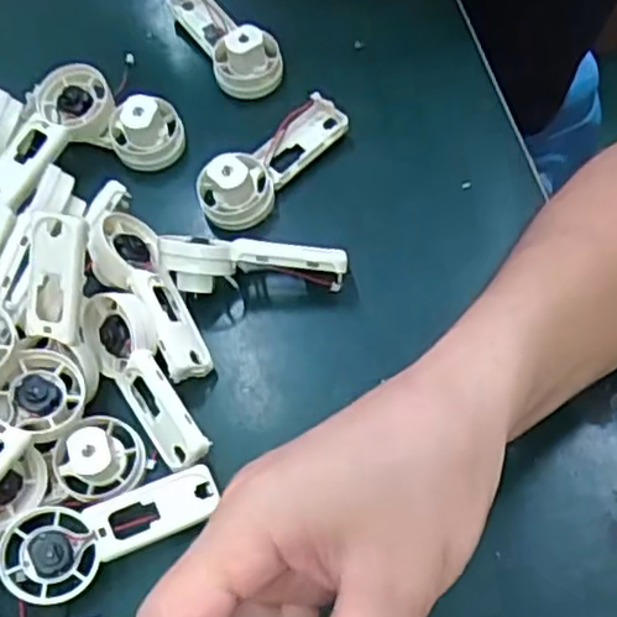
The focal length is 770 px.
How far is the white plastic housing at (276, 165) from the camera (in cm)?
41.1
